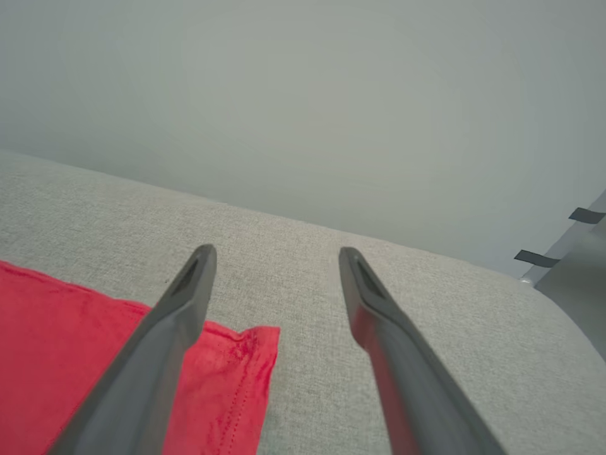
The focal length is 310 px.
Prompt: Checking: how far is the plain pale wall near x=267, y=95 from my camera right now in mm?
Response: 427mm.

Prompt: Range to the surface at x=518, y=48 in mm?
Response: 363mm.

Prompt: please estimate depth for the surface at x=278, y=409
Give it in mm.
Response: 171mm.

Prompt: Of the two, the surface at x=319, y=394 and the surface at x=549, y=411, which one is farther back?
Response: The surface at x=549, y=411.

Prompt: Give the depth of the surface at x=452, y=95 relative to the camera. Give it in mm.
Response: 402mm.

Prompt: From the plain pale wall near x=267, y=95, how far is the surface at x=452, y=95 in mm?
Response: 234mm.

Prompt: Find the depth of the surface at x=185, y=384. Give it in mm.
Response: 164mm.

